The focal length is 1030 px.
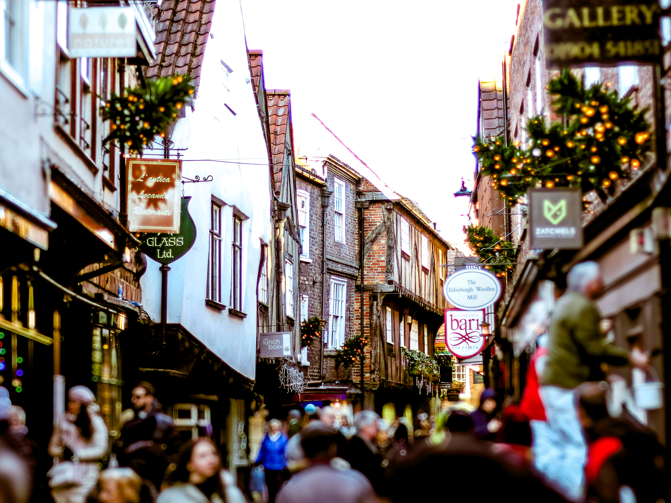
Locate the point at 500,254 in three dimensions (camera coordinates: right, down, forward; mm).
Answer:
(3580, 68, 22375)

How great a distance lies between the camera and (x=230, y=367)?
65.4ft

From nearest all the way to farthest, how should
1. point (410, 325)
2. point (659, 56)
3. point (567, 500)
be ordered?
point (567, 500), point (659, 56), point (410, 325)

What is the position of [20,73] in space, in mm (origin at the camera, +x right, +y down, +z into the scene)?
(-3040, -1720, 9982)

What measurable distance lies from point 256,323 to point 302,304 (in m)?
7.37

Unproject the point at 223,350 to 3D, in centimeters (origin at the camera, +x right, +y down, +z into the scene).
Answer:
(-229, 203, 2117)

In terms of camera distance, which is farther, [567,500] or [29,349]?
[29,349]

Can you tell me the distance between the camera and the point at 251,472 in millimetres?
20805

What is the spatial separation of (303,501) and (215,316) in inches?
623

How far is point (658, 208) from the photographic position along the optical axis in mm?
8636

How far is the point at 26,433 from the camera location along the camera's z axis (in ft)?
33.1

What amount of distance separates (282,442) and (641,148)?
9272mm

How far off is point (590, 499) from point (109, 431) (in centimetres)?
1058

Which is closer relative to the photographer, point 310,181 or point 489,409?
point 489,409

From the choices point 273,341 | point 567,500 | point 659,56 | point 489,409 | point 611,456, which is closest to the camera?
point 567,500

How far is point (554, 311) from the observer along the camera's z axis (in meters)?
7.24

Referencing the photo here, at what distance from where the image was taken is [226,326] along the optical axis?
70.2 feet

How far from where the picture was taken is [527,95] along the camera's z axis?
20.1 meters

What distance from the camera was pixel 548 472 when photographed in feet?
22.7

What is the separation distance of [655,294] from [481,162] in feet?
10.9

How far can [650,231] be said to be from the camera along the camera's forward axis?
8863 mm

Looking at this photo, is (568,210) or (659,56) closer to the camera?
(659,56)

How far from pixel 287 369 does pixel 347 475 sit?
73.3 feet
